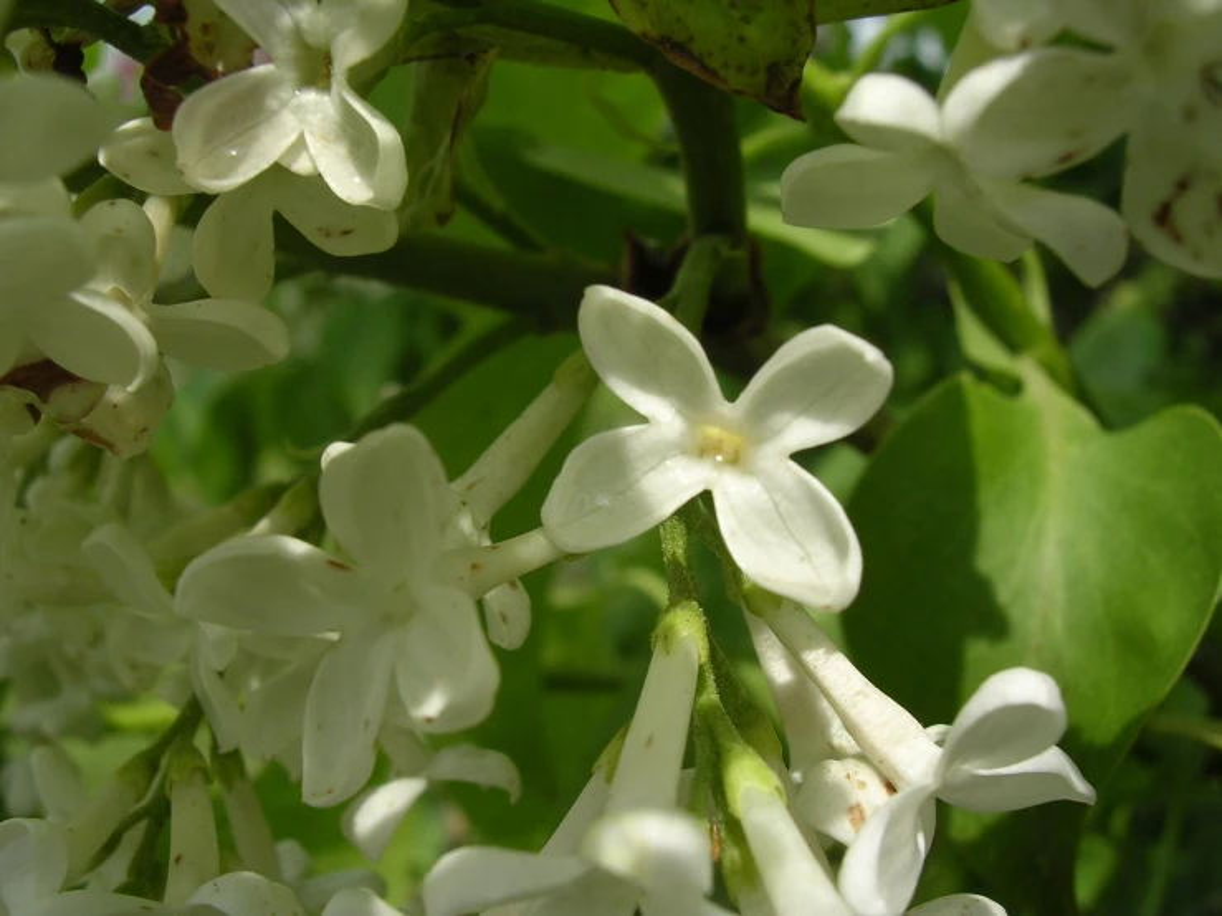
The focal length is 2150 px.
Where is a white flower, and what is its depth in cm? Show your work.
Position in the image: (359, 607)
Edge pixels: (346, 445), (366, 779)
Apparent size = sqrt((366 - 346)^2 + (779 - 445)^2) = 335 px
True size ≈ 2.0 cm
Depth = focal length * true size / apparent size = 2150 * 2.0 / 335 = 12.8 cm
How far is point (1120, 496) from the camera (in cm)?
18.4
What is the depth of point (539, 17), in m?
0.148
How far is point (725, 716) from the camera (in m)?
0.133
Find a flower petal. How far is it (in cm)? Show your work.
Position in the image: (1039, 111)
Edge pixels: (946, 133), (1131, 90)
Apparent size = sqrt((1131 - 946)^2 + (133 - 90)^2) = 190 px
True size ≈ 1.0 cm
Depth = focal length * true size / apparent size = 2150 * 1.0 / 190 = 11.3 cm
